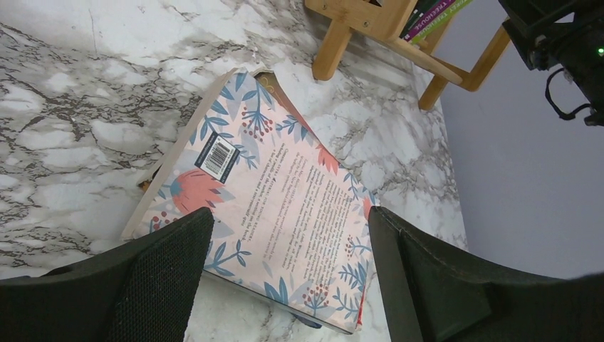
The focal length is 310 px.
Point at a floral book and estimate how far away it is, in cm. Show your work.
Location: (248, 167)
Edge pixels: (236, 286), (307, 130)
Span in the image = √((307 − 236)² + (286 − 130)²) = 171 px
True span ≈ 12.8 cm
Depth = focal length × true span ÷ span in the image = 310 × 12.8 ÷ 171 = 23.2 cm
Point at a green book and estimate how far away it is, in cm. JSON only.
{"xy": [429, 28], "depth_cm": 44.1}
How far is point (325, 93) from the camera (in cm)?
41.0
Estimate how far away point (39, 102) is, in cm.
18.8
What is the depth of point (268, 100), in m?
0.23
